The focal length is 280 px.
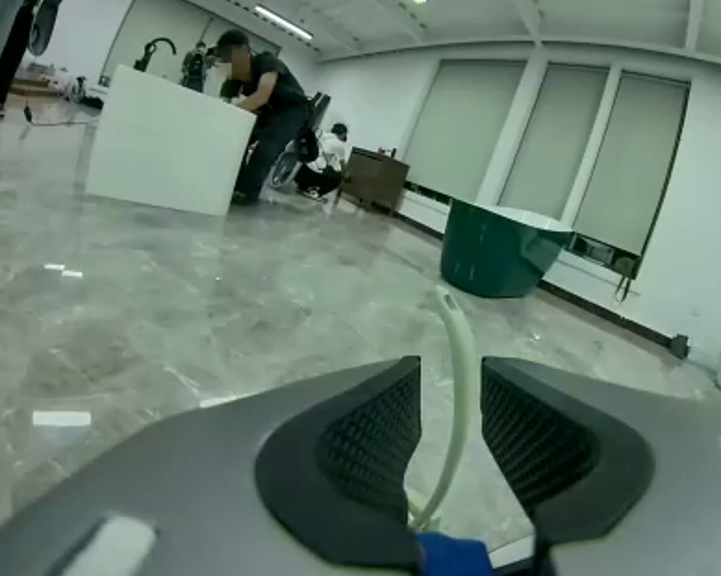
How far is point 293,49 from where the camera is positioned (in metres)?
5.119

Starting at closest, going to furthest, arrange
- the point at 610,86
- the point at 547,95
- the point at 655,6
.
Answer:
the point at 655,6 → the point at 610,86 → the point at 547,95

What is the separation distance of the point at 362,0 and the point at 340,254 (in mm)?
4133

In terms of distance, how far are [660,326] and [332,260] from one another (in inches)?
102.43

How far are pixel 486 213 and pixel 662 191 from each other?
1.975 metres

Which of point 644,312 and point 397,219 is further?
point 397,219

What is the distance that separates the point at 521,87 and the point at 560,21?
923mm

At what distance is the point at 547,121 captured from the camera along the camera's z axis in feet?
7.197

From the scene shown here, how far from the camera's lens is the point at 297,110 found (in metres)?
1.794

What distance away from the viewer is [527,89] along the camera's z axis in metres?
2.221

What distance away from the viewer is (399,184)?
354.2cm

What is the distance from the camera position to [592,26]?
1.383m

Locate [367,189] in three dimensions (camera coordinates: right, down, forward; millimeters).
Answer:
(55, -1241, 3476)

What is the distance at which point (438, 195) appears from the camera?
345.4 cm

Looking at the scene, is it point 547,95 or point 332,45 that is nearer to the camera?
point 547,95

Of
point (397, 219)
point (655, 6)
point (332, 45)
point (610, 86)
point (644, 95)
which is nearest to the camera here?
point (655, 6)

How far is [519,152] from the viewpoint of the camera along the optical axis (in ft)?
8.207

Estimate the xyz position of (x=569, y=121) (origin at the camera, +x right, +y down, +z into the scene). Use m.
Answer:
(2.112, -1.722, 2.003)

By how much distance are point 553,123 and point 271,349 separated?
3.247 meters

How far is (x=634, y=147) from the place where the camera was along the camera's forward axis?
1530 millimetres

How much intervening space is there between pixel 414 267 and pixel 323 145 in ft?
6.298

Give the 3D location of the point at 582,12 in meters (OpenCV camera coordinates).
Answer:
(1.988, -2.708, 1.285)

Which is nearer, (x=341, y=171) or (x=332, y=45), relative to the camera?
(x=341, y=171)
